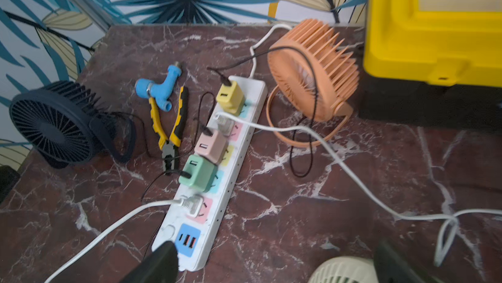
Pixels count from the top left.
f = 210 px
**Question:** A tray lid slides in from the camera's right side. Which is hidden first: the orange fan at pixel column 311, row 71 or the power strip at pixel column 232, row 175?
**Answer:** The orange fan.

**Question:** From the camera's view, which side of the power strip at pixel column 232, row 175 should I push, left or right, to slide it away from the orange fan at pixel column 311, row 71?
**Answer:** Right.

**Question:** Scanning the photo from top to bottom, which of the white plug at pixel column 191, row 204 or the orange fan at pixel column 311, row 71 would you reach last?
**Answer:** The white plug.

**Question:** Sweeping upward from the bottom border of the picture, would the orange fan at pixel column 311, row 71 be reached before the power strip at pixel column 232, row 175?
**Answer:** No.

